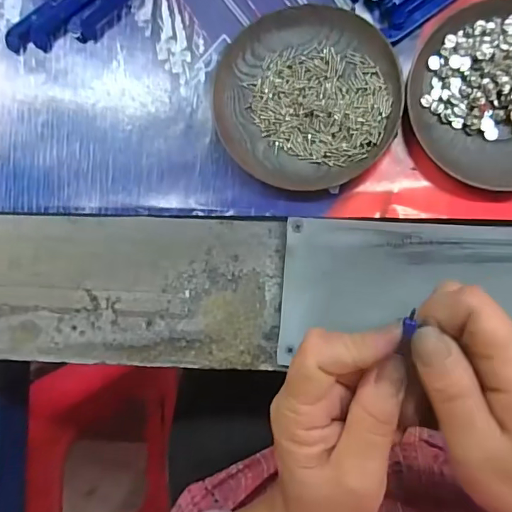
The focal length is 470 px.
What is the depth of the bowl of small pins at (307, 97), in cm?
30.3
